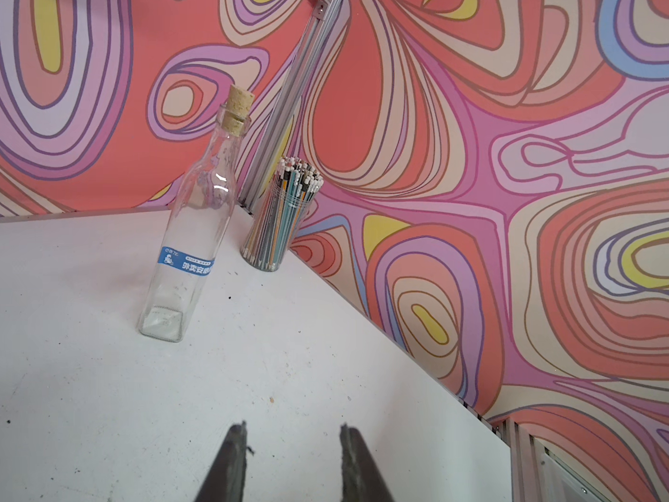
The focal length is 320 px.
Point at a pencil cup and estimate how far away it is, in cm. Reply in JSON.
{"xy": [275, 225], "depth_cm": 56.3}
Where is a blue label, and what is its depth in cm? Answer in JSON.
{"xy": [192, 264], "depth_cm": 32.9}
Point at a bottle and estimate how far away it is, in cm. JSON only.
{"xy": [205, 201], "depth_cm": 30.2}
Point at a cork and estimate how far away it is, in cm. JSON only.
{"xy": [240, 100], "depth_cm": 27.2}
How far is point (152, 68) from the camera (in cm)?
48.8
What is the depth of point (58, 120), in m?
0.431
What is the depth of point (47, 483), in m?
0.241
